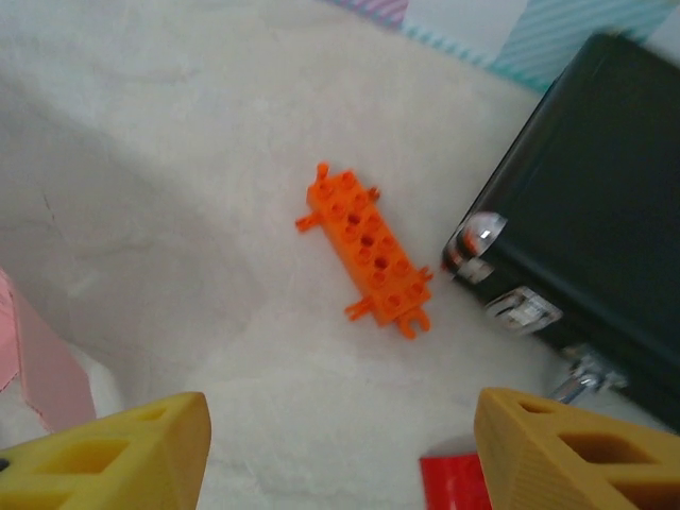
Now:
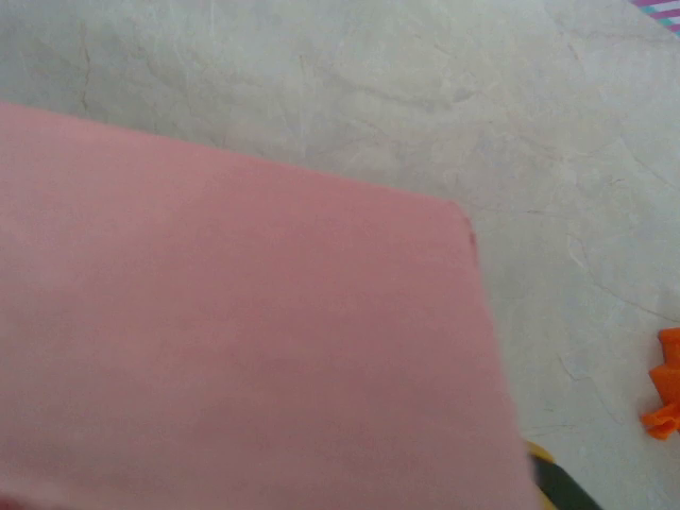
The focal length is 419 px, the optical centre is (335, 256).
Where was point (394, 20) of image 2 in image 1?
[152, 39]
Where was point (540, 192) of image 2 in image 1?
[242, 117]
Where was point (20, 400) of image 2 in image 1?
out of view
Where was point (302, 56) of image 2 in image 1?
[93, 68]
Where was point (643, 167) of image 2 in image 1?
[319, 93]
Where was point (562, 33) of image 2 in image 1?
[269, 26]
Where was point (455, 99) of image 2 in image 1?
[189, 75]
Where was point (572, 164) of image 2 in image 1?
[266, 99]
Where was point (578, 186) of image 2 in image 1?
[269, 110]
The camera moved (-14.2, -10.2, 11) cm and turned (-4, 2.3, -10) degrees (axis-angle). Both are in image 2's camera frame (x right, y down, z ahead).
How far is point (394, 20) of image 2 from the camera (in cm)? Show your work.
Match in image 1: (152, 39)
Lens distortion: small
Without the rotation = (152, 39) rotated by (4, -2.3, 10) degrees = (169, -36)
Parallax in x = 169 - 394 = -225 px
Pixels from centre = 169 - 335 = -166 px
Depth = (focal length * move right - pixels from centre * move ahead) / parallax = (419 * (-14.2) - (-166) * 11) / (-225) = (-5949.8 - (-1826)) / (-225) = -4123.8 / (-225) = 18.3 cm
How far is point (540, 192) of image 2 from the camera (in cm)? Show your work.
Match in image 1: (242, 117)
Lens distortion: small
Without the rotation = (242, 117) rotated by (4, -2.3, 10) degrees = (251, 66)
Parallax in x = 251 - 540 = -289 px
Pixels from centre = 251 - 335 = -84 px
Depth = (focal length * move right - pixels from centre * move ahead) / parallax = (419 * (-14.2) - (-84) * 11) / (-289) = (-5949.8 - (-924)) / (-289) = -5025.8 / (-289) = 17.4 cm
